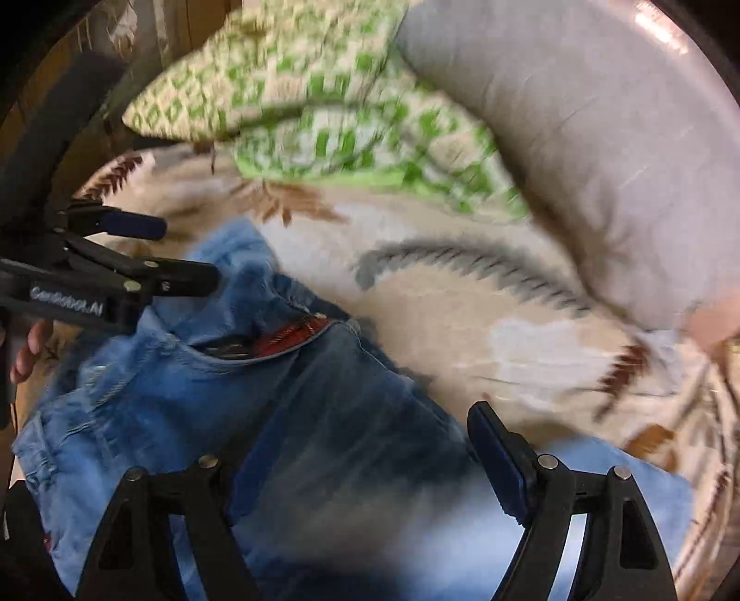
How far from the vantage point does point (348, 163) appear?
0.263 metres

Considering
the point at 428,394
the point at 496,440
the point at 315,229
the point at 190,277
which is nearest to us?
the point at 496,440

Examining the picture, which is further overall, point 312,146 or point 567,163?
point 312,146

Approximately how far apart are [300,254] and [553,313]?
223 mm

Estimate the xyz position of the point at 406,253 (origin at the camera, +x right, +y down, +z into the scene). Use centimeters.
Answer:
(2.7, -6.1, 23.1)

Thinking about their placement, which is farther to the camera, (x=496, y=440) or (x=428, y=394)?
(x=428, y=394)

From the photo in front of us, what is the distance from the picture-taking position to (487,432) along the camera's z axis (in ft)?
0.297

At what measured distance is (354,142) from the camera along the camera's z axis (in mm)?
252

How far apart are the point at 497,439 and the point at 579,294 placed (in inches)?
9.05

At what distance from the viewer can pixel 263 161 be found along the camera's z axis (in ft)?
0.844

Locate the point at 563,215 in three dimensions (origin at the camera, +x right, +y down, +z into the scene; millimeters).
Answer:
(196, -115, 232)

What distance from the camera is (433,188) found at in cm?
26.5

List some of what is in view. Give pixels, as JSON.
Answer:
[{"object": "crumpled faded blue denim pants", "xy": [194, 407]}]

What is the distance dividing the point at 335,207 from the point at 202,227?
132 mm

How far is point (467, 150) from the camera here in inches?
9.44

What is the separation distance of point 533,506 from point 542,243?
0.281 meters

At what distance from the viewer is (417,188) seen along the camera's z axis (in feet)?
0.878

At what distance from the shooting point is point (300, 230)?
0.764 feet
